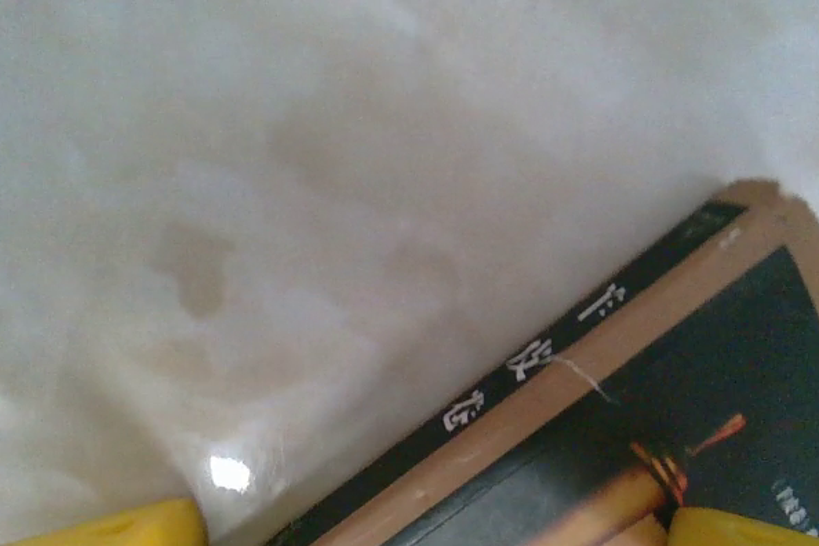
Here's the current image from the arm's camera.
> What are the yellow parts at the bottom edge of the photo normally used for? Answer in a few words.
Gripping and picking up objects
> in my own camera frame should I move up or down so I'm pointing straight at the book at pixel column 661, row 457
Up
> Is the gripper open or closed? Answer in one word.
Open
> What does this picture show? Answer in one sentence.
A dark box or book with a brown border and white Chinese characters lies on a shiny, marbled pale surface, with two yellow gripper fingertips at the bottom edge.
